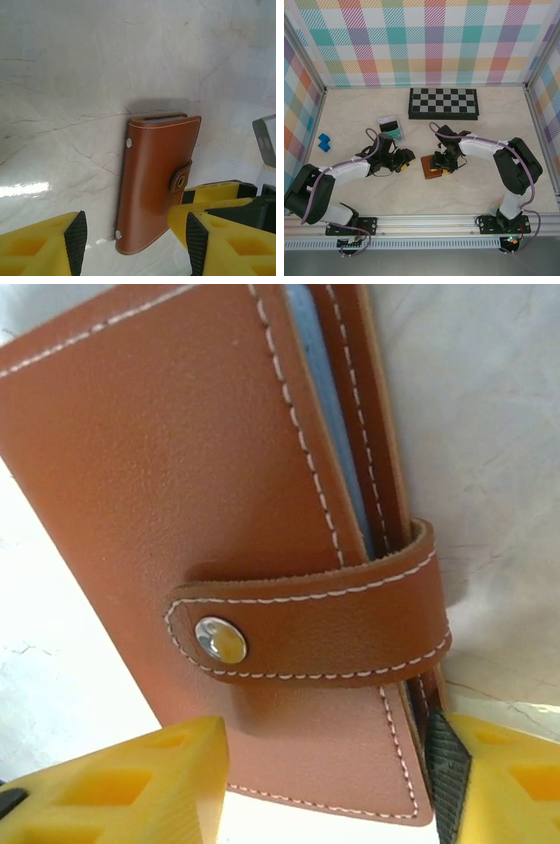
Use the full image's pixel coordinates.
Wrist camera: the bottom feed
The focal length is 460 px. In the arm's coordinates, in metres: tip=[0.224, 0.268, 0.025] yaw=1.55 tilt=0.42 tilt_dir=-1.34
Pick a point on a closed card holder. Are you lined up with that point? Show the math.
Closed card holder: pixel (163, 459)
Going straight down, the gripper lands at: (328, 738)
Error right in the image ~ -0.026 m
Error up in the image ~ 0.055 m
Image right, in the arm's axes = (cos(yaw), sin(yaw)) = (cos(1.55), sin(1.55)) = (0.021, 1.000)
Image up, in the arm's axes = (-sin(yaw), cos(yaw)) = (-1.000, 0.021)
Move = error right * image right + error up * image up = -0.026 * (0.021, 1.000) + 0.055 * (-1.000, 0.021) = (-0.056, -0.025) m
New position = tip + move = (0.224, 0.268) + (-0.056, -0.025) = (0.168, 0.243) m
Length of the move = sqrt((-0.056)**2 + (-0.025)**2) = 0.061 m
Lined up (within 0.02 m)? 0.061 >= 0.02, so no
